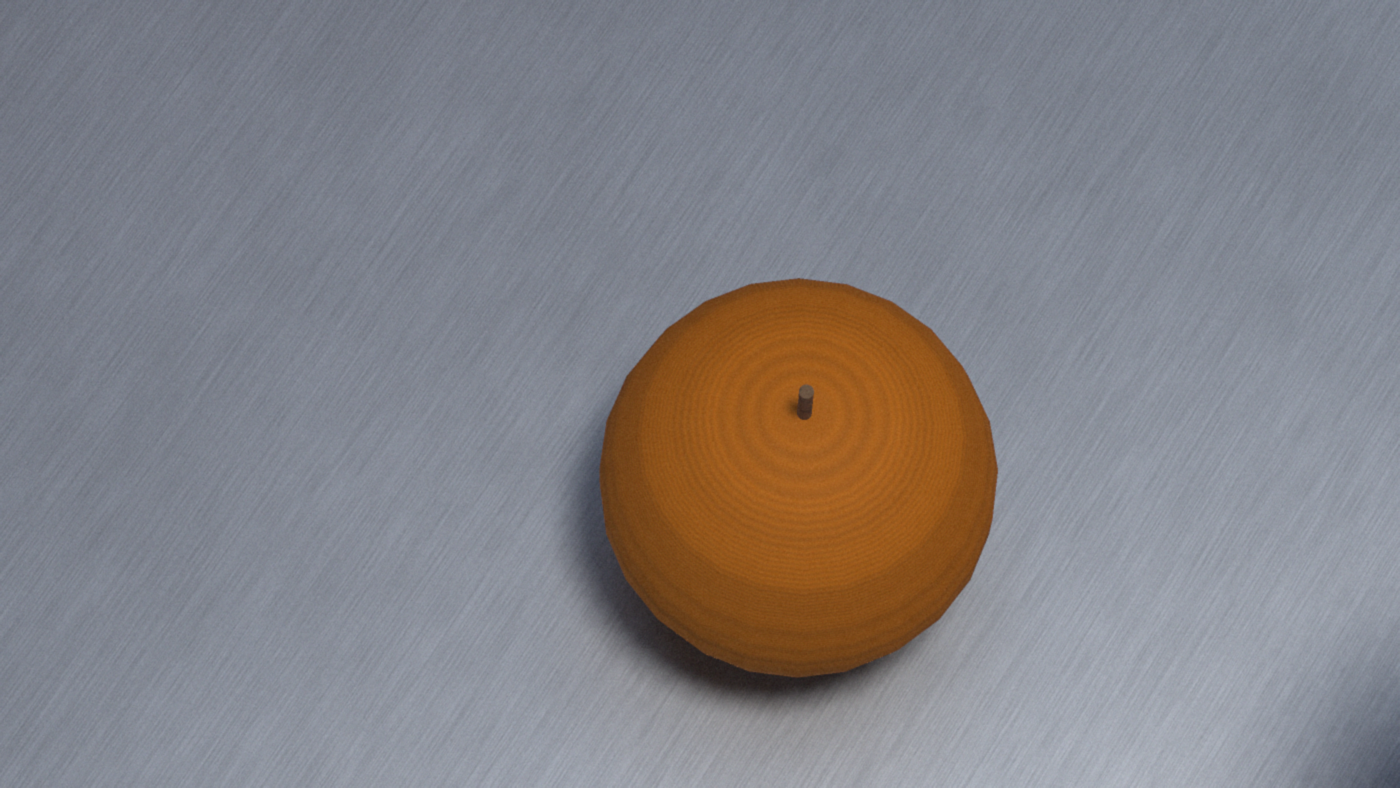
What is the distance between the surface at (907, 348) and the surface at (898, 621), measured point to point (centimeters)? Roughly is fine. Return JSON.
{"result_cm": 5}
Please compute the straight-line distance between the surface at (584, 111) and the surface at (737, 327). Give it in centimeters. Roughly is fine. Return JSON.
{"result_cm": 9}
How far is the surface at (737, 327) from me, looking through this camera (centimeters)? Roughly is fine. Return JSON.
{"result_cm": 73}
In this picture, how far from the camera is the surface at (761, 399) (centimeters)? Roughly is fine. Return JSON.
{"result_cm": 72}
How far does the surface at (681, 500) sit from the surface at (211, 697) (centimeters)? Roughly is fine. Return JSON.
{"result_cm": 10}
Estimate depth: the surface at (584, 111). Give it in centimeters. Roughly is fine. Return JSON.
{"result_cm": 81}
